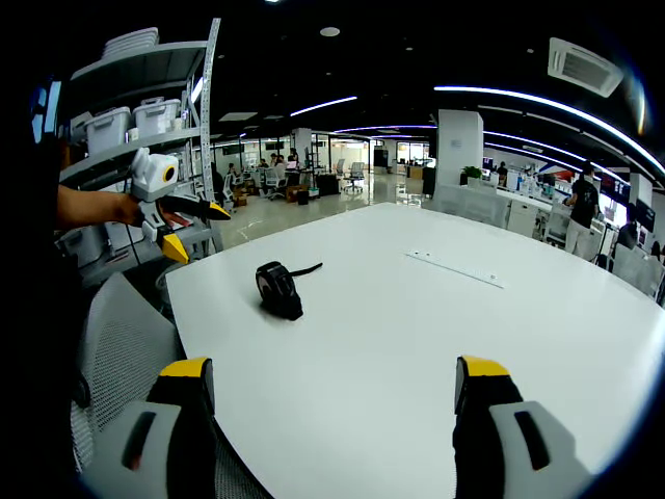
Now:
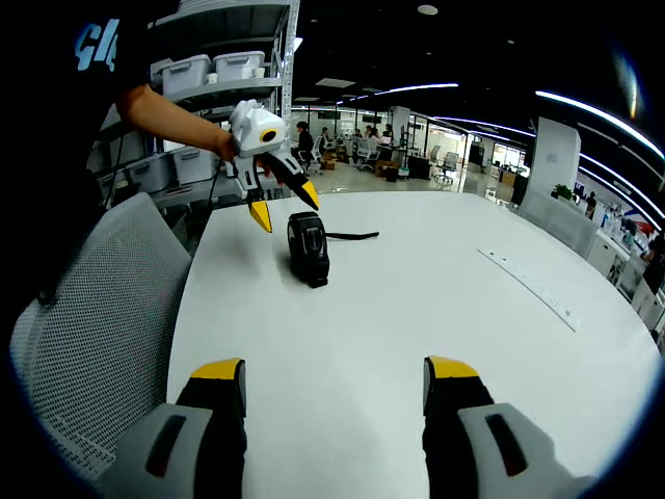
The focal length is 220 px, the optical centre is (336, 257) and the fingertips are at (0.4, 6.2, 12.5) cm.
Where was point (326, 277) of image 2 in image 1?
[301, 309]
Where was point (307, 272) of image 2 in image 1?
[285, 310]
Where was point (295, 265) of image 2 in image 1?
[273, 307]
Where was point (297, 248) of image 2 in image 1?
[273, 293]
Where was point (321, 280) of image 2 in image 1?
[298, 312]
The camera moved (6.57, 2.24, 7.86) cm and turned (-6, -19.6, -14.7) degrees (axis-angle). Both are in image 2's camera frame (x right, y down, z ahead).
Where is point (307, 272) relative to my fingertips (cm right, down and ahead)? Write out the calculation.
In image 1: (285, 310)
Lens distortion: small
Corrected for the turn = (285, 310) rotated by (6, 19.6, 14.7) degrees = (352, 281)
Parallax in x = 352 − 307 = 45 px
Pixels from centre = 352 − 336 = 16 px
Depth = (focal length × move right − pixels from centre × move ahead) ÷ parallax = (220 × 6.57 − 16 × 7.86) ÷ 45 = (1445.4 − 125.76) ÷ 45 = 1319.64 ÷ 45 = 29.3 cm
Right of the camera = (x − centre x) × depth ÷ focal length = (307 − 336) × 29.3 ÷ 220 = -3.9 cm
Down from the camera = (y − centre y) × depth ÷ focal length = (272 − 257) × 29.3 ÷ 220 = 2.0 cm
Offset = (right, down, depth) − fingertips = (-3.9, 2.0, 29.3) − (0.4, 6.2, 12.5) = (-4.3, -4.2, 16.8) cm
Between the fingers? no
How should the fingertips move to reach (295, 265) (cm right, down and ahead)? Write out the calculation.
In image 1: (273, 307)
Lens distortion: too large to triangulate
Estimated depth ≈ 33.1 cm
Right of the camera = (x − centre x) × depth ÷ focal length = (295 − 336) × 33.1 ÷ 220 = -6.2 cm
Down from the camera = (y − centre y) × depth ÷ focal length = (265 − 257) × 33.1 ÷ 220 = 1.2 cm
Offset = (right, down, depth) − fingertips = (-6.2, 1.2, 33.1) − (0.4, 6.2, 12.5) = (-6.6, -5.0, 20.6) cm
Between the fingers? no
